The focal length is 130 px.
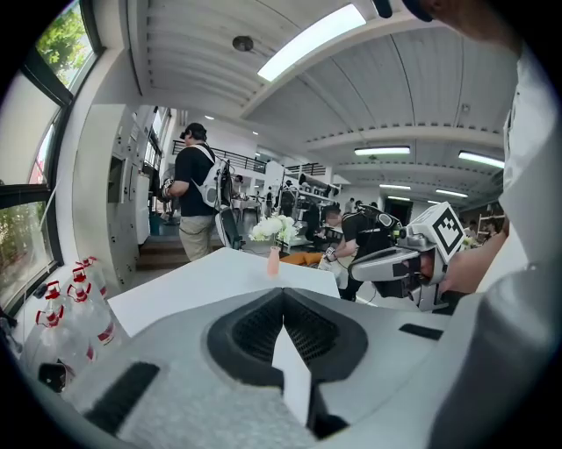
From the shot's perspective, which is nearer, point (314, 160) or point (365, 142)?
point (365, 142)

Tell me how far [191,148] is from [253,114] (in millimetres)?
2138

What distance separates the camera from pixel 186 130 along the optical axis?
0.930 meters

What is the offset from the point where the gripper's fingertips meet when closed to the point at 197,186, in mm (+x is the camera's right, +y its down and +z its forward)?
(-689, -356, 854)

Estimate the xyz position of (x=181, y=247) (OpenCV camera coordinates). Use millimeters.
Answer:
(-1591, 399, 1828)

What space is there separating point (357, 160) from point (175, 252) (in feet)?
17.058

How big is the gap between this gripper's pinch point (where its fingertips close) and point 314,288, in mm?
513

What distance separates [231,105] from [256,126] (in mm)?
701

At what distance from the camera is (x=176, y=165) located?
84.4 centimetres

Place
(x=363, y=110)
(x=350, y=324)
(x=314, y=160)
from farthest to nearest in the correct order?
1. (x=314, y=160)
2. (x=363, y=110)
3. (x=350, y=324)

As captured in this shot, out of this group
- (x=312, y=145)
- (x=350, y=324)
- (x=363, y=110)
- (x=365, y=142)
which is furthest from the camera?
(x=312, y=145)

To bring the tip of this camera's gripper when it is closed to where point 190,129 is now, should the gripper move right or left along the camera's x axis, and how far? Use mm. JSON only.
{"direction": "left", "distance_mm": 825}

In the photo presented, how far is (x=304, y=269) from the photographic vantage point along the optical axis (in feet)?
2.368

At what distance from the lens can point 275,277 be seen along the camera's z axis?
1.980 ft

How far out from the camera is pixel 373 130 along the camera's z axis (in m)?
2.013

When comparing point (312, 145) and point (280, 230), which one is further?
point (312, 145)

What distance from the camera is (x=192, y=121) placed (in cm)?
499.2

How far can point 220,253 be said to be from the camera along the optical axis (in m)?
0.751

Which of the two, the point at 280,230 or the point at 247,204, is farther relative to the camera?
the point at 247,204

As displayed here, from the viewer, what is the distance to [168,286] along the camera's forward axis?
38.0 centimetres

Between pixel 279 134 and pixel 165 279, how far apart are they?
3.473 m

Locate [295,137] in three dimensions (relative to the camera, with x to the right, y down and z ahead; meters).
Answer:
(0.404, -2.279, 3.137)

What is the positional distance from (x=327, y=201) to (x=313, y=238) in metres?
1.383

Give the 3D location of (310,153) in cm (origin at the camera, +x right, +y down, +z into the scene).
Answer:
(90.0, -209.5, 363.1)

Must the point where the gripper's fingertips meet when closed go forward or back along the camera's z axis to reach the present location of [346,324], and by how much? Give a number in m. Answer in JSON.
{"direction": "back", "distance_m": 0.055}

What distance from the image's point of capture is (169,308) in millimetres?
293

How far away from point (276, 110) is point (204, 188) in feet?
7.551
